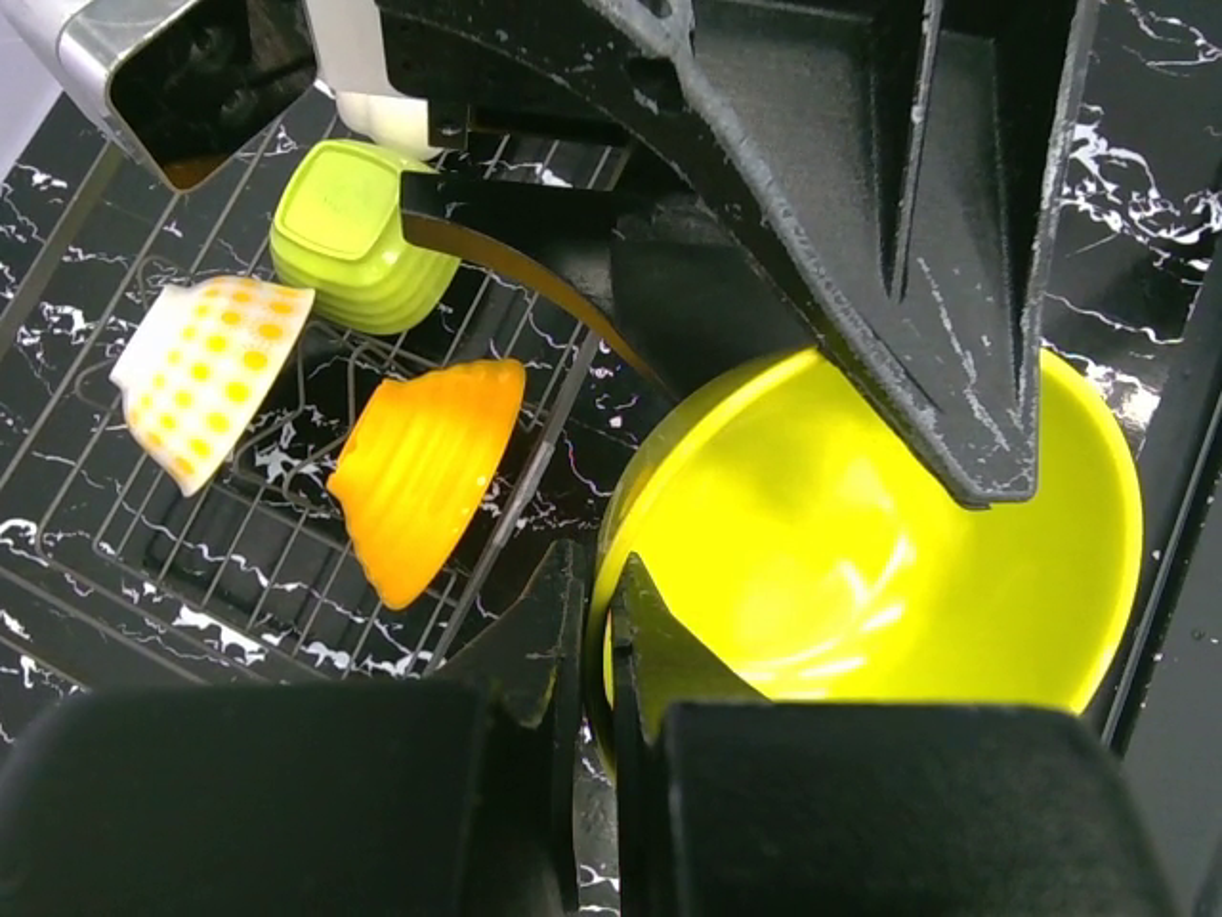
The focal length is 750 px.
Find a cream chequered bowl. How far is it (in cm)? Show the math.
Position in the image: (207, 373)
Opposite edges: (147, 452), (252, 277)
Size in the image = √((252 − 147)² + (452 − 277)²) = 204 px
True size ≈ 9.5 cm
Depth = focal length × true size / size in the image = 750 × 9.5 / 204 = 34.9 cm
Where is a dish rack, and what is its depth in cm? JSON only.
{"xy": [134, 501], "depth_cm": 43.3}
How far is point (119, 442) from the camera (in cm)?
44.2
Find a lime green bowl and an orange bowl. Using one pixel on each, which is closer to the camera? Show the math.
Lime green bowl: at (365, 234), depth ≈ 37.5 cm
Orange bowl: at (424, 480), depth ≈ 30.3 cm
Compare the depths: 30.3 < 37.5
Closer to the camera: orange bowl
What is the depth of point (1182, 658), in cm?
36.0
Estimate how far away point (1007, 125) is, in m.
0.12
